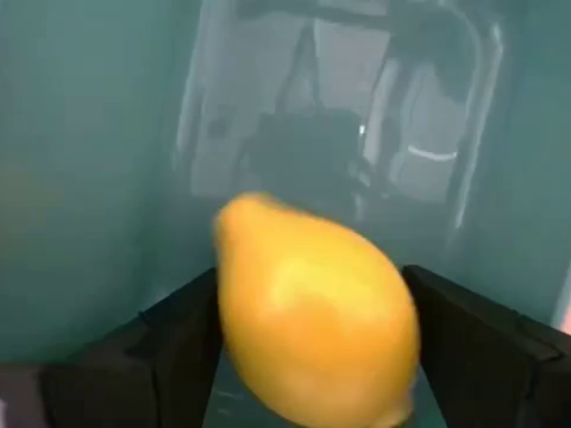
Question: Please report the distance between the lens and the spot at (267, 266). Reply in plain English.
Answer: 8.7 centimeters from the camera.

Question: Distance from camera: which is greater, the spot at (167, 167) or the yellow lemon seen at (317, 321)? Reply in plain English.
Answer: I'd go with the spot at (167, 167).

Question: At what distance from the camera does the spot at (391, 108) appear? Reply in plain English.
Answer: Estimated at 11.2 centimeters.

